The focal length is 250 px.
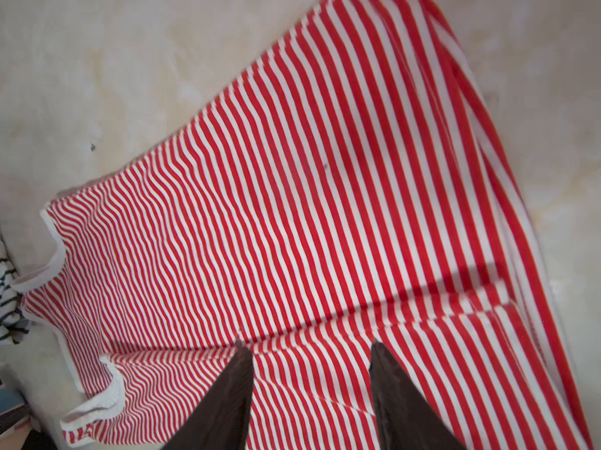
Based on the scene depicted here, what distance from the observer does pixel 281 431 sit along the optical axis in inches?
9.25

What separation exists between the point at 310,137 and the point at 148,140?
15.6 centimetres

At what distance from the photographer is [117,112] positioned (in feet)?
0.781

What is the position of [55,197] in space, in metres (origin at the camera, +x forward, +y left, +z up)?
(0.311, 0.289, 0.031)

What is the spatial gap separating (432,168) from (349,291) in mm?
94

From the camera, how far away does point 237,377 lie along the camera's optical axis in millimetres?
81

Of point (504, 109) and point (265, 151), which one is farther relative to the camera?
point (265, 151)

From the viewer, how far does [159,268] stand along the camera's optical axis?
0.258 meters

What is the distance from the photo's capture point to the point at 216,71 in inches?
7.35

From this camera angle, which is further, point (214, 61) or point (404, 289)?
point (214, 61)

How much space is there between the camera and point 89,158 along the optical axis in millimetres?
269

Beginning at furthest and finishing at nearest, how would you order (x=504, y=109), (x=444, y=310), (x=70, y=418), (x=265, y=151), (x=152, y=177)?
(x=70, y=418)
(x=152, y=177)
(x=265, y=151)
(x=444, y=310)
(x=504, y=109)

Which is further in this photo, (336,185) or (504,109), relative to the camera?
(336,185)

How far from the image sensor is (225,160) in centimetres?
19.9

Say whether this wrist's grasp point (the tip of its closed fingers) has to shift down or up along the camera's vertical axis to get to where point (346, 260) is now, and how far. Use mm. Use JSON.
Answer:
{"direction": "up", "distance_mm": 24}

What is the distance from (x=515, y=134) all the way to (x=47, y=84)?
0.416 meters

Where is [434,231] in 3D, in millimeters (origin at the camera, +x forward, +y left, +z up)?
(148, -80, -3)

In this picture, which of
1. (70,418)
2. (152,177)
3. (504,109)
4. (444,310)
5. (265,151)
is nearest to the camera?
(504,109)

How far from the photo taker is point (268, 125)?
0.584 feet

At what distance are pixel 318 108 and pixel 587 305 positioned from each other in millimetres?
179

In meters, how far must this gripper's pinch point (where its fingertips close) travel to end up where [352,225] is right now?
0.092

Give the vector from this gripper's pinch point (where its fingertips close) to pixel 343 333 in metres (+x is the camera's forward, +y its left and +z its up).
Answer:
(0.085, -0.028, -0.025)

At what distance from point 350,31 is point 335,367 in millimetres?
215

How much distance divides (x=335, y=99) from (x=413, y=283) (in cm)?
12.0

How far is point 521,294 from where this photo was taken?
0.137 metres

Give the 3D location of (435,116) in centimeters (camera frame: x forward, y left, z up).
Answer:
(13.4, -7.4, 5.6)

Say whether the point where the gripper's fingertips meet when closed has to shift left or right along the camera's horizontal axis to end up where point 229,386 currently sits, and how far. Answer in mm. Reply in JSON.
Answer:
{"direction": "left", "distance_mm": 24}
